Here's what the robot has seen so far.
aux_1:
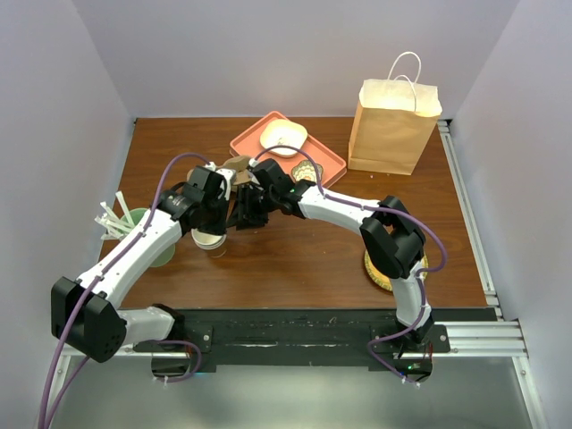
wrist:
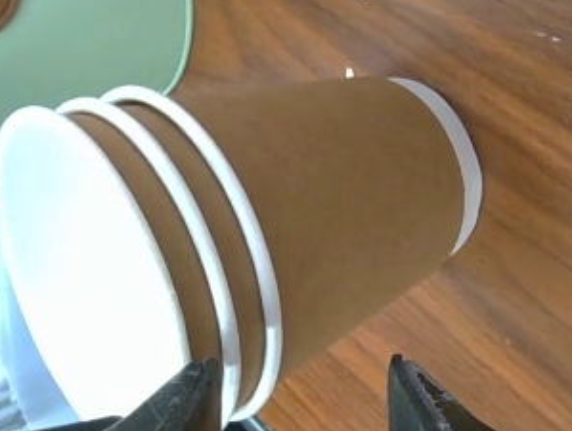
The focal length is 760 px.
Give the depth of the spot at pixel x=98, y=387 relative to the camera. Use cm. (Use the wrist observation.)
approx. 18.6 cm
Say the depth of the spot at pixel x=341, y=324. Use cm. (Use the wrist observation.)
approx. 18.0 cm
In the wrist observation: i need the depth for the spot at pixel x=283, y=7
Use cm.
approx. 27.0 cm
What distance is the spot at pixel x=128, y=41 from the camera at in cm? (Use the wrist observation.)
approx. 30.0 cm
